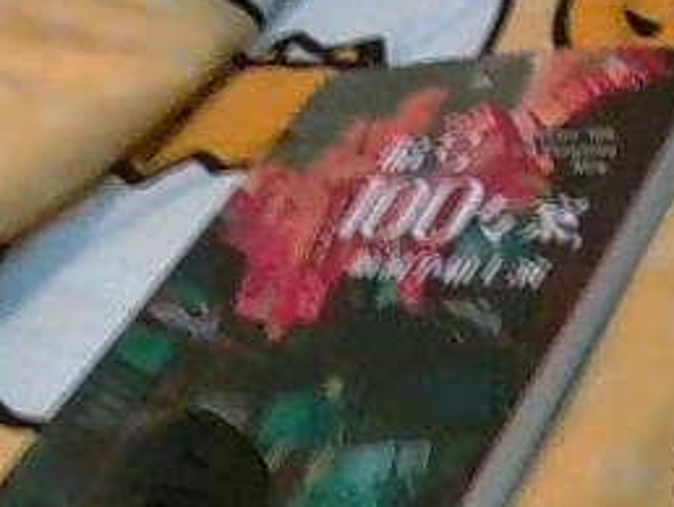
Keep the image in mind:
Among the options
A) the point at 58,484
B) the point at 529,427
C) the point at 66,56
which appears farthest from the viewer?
the point at 66,56

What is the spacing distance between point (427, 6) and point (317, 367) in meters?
0.183

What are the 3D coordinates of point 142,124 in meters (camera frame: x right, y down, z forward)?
(-0.068, -0.044, 0.386)

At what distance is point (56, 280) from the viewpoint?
356 mm

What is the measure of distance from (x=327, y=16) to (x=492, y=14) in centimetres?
7.0

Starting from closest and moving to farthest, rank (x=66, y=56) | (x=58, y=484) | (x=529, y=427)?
(x=529, y=427)
(x=58, y=484)
(x=66, y=56)

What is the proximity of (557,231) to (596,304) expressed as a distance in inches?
1.03

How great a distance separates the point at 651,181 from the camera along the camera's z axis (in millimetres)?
266

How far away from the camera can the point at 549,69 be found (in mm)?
316

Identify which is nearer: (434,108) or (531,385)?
(531,385)

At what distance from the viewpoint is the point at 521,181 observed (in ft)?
0.936

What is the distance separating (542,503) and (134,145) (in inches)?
8.80

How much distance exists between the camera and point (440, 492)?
22.1 cm

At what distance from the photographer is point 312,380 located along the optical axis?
10.48 inches

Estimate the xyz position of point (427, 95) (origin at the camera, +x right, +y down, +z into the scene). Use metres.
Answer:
(0.029, -0.049, 0.341)

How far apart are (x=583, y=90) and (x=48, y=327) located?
17.8cm

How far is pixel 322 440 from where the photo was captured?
0.249 meters

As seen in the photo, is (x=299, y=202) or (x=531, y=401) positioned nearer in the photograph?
(x=531, y=401)

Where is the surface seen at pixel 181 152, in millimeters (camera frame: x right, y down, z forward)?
(-55, -34, 385)

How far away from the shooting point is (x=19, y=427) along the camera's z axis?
310 mm

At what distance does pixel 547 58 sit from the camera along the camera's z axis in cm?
32.0

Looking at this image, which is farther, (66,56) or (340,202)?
(66,56)

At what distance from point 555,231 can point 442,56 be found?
124 millimetres
